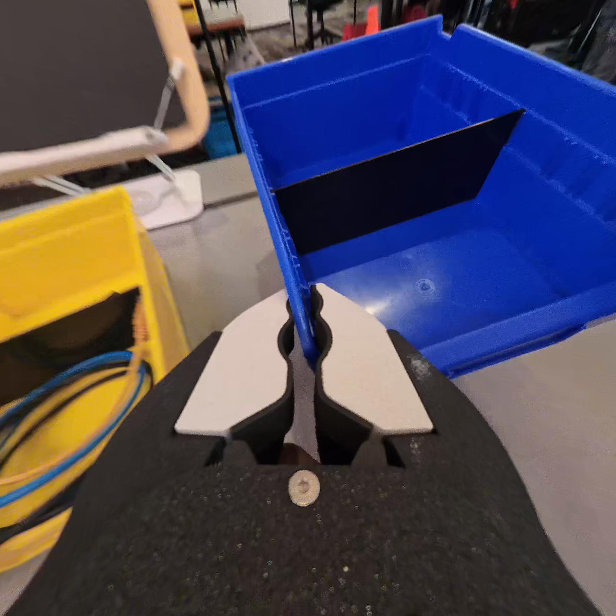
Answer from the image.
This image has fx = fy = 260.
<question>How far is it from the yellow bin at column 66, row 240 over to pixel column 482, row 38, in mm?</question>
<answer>450 millimetres</answer>
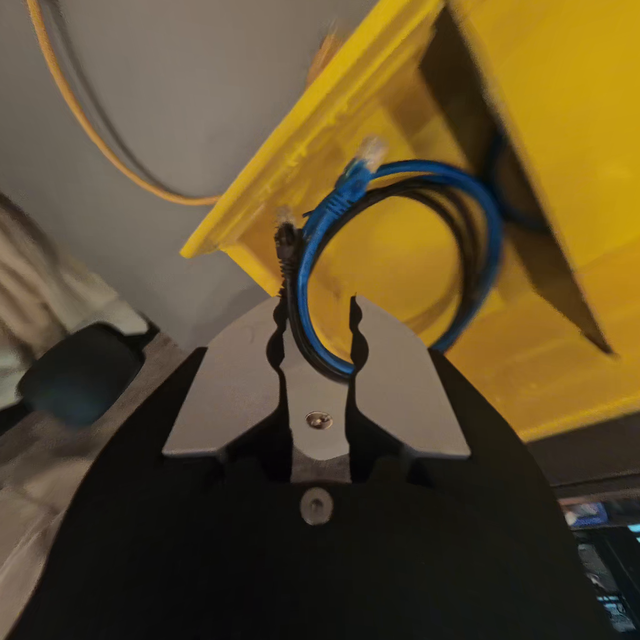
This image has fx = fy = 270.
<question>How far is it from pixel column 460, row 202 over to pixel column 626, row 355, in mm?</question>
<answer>132 millimetres</answer>
